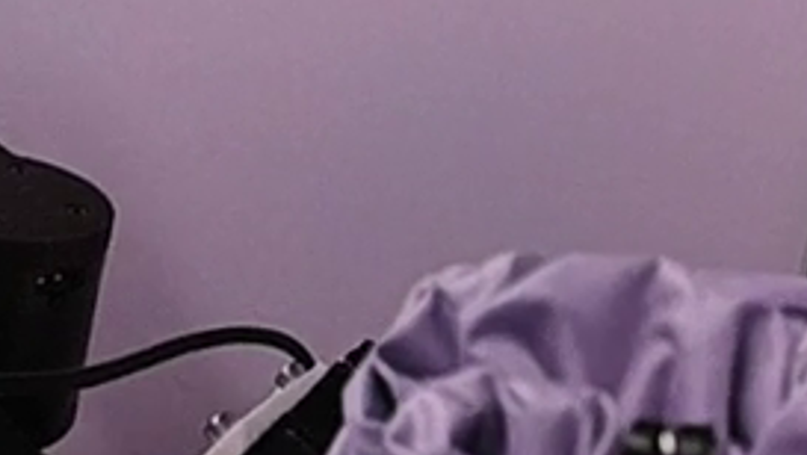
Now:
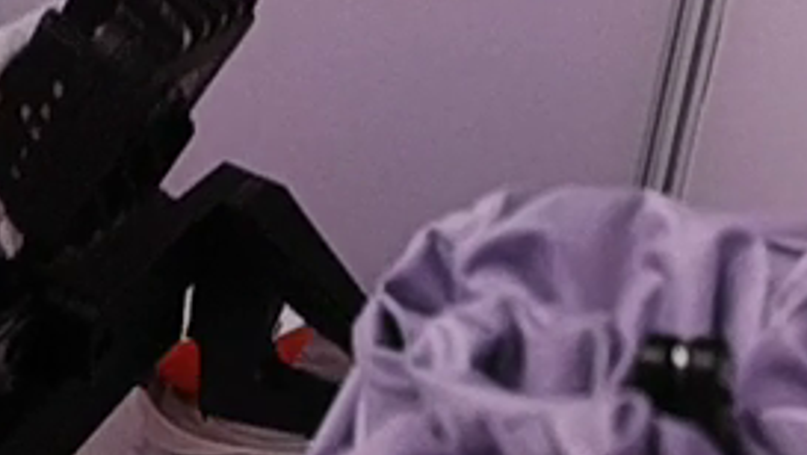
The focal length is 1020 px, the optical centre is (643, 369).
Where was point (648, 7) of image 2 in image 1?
[785, 239]
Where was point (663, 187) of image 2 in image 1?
hidden
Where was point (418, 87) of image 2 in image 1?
hidden
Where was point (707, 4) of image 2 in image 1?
out of view
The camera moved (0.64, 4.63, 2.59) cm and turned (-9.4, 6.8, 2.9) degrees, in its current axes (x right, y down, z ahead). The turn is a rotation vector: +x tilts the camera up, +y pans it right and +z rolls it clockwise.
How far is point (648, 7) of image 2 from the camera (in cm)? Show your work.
In image 1: (785, 239)
Lens distortion: too large to triangulate
Depth by eye ≈ 78.6 cm
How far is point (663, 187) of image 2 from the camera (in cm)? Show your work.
In image 1: hidden, so can't triangulate
Depth by eye ≈ 84.7 cm
